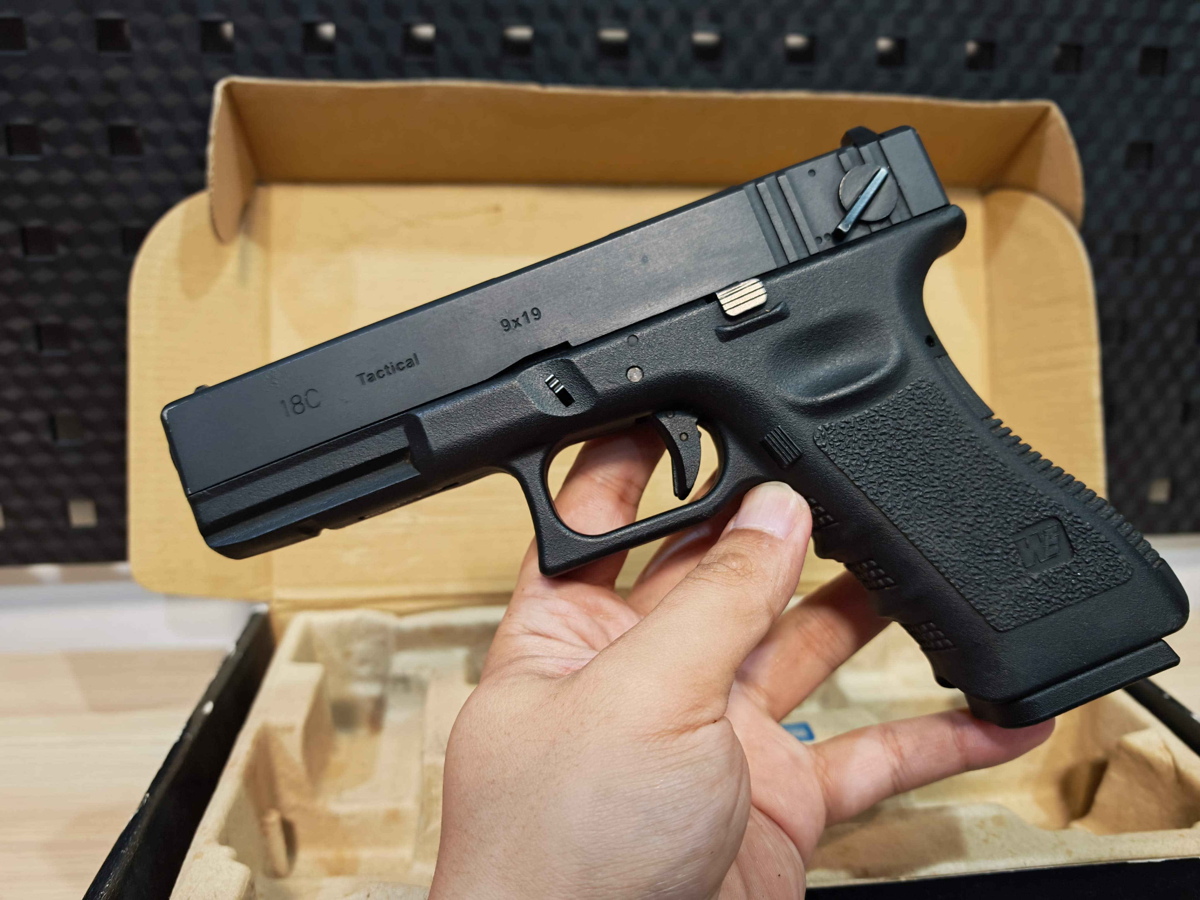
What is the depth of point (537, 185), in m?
0.282
